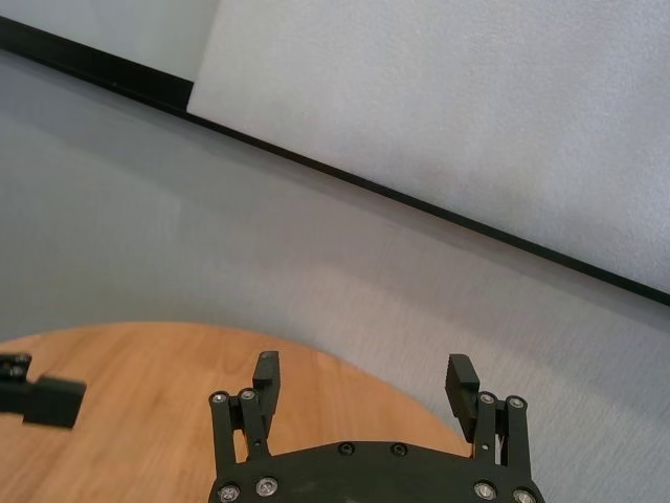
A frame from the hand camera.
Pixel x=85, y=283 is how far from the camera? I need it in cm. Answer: 79.2 cm
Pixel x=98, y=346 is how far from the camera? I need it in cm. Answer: 44.1 cm
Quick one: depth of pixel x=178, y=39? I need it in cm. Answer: 62.4 cm
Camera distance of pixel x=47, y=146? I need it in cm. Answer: 78.4 cm
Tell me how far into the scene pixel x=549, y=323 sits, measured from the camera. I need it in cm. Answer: 47.7 cm
